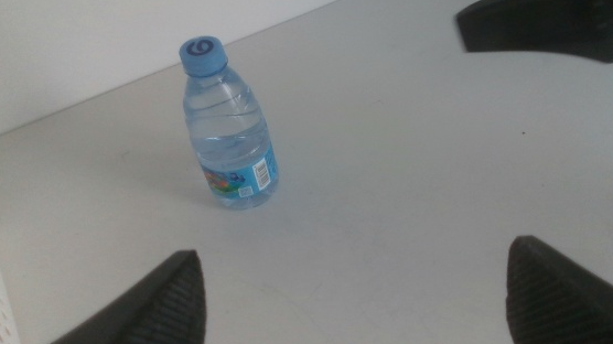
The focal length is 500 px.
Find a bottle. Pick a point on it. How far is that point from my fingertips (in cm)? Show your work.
Where the fingertips would meet: pixel (362, 280), depth: about 11.9 cm
Bottle: pixel (230, 128), depth: about 40.1 cm
Forward = object depth - fingertip depth = 40.1 - 11.9 = 28.2 cm
Right of the fingertips: about -9.6 cm
Down from the fingertips: about -4.9 cm
Total distance = sqrt(forward^2 + right^2 + down^2) = sqrt(28.2^2 + (-9.6)^2 + (-4.9)^2) = 30.2 cm
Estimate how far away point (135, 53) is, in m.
0.593
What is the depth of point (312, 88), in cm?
58.6
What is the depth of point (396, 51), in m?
0.623
